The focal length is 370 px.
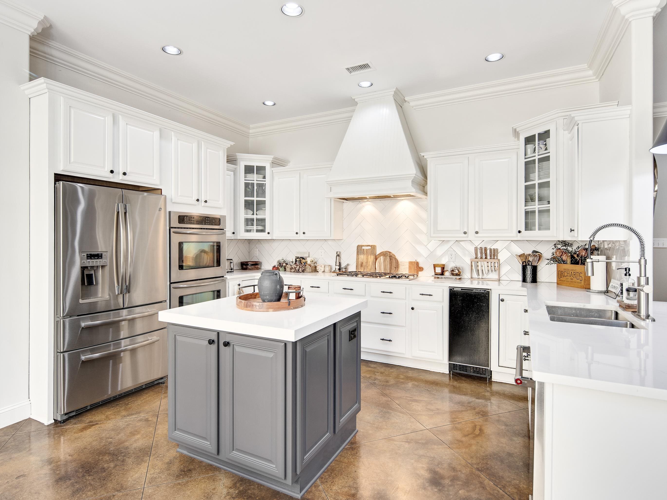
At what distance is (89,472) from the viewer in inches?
84.0

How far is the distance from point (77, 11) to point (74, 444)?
301 centimetres

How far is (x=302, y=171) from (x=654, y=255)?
3.79 metres

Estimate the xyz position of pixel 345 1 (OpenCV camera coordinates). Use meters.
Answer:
(0.08, -1.73, 2.58)

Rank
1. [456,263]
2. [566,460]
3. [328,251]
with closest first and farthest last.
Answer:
[566,460] < [456,263] < [328,251]

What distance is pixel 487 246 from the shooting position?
4031mm

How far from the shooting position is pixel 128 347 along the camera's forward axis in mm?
3089

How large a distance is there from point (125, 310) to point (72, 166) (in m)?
1.19

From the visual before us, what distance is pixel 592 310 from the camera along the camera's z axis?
2480 mm

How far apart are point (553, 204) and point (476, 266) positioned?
3.48 feet

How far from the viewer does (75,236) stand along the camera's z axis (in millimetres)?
2738

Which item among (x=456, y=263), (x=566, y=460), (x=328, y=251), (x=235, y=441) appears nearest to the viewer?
(x=566, y=460)

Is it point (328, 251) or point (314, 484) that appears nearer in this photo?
point (314, 484)

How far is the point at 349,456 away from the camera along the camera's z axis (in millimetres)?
2294

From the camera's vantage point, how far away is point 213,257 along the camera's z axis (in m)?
3.97

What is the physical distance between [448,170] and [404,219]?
806 mm

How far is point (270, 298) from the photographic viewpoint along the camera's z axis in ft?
7.30

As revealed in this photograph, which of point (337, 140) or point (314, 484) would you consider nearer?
point (314, 484)

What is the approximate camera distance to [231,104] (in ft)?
15.1

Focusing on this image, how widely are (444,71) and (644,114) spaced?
5.72 ft

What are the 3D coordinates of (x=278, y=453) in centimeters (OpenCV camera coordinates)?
(-28, 102, 187)

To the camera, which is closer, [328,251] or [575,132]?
[575,132]

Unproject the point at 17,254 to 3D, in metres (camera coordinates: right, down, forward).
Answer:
(-2.28, 0.03, 2.69)
